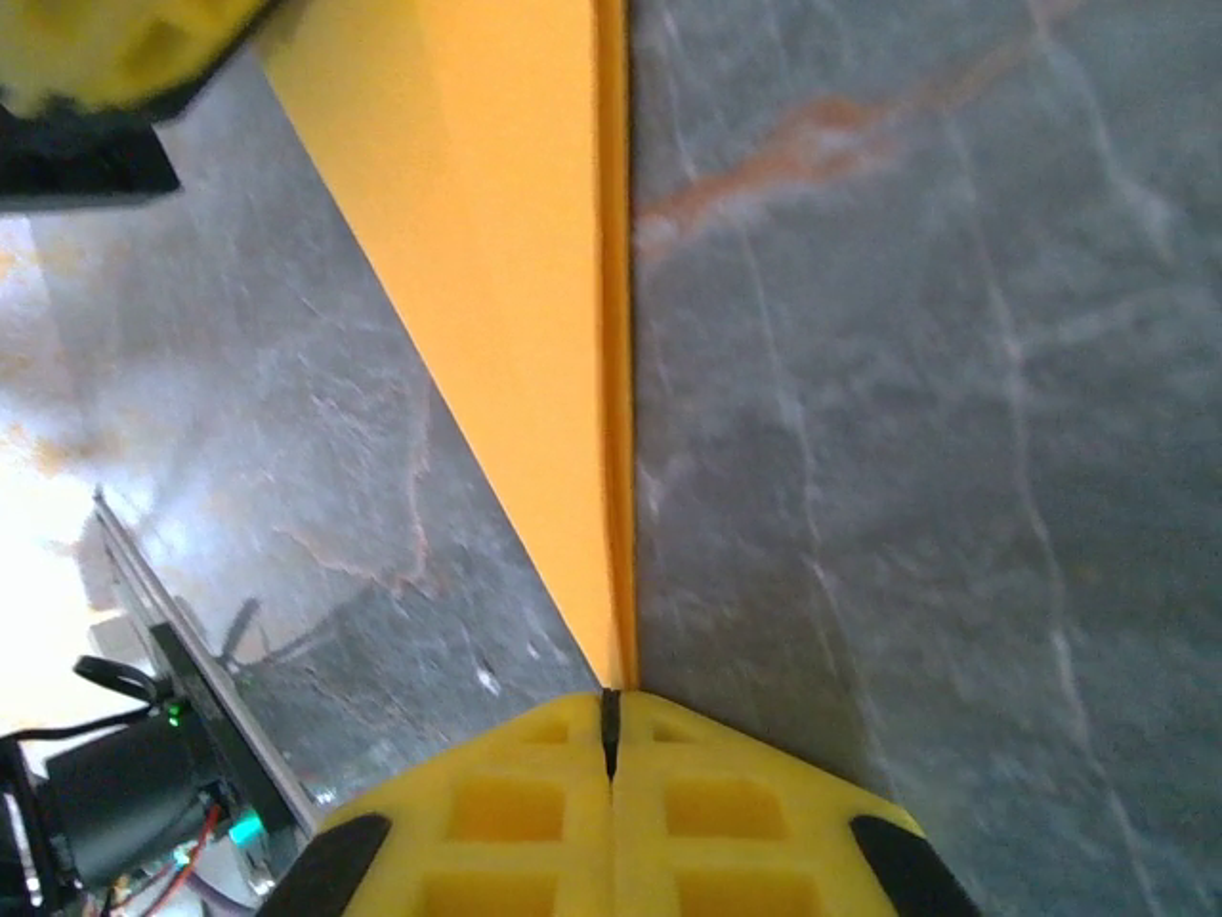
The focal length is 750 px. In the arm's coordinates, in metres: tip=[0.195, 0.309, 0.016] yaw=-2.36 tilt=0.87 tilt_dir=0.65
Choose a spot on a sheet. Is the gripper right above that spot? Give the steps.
Sheet: at (516, 285)
Spot straight below the gripper: (632, 726)
Offset right in the image ≈ -0.018 m
Offset up in the image ≈ 0.053 m
Image right, in the arm's axes = (cos(yaw), sin(yaw)) = (cos(-2.36), sin(-2.36)) = (-0.710, -0.704)
Image up, in the arm's axes = (-sin(yaw), cos(yaw)) = (0.704, -0.710)
Move = offset right × image right + offset up × image up = -0.018 × (-0.710, -0.704) + 0.053 × (0.704, -0.710) = (0.050, -0.025) m
New position = tip + move = (0.195, 0.309) + (0.050, -0.025) = (0.245, 0.284) m
Length of the move = √(0.050² + (-0.025)²) = 0.056 m
Lined up (within 0.02 m)? 0.056 ≥ 0.02, so no
